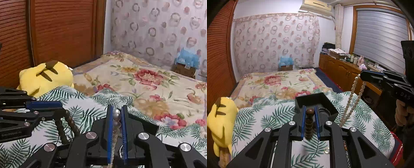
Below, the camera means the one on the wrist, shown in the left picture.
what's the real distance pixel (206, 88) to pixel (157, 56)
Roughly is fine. It's about 1102 millimeters.
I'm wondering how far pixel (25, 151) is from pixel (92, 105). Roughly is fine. About 265 millimeters, straight-line.
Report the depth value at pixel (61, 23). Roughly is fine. Roughly 985 millimeters.
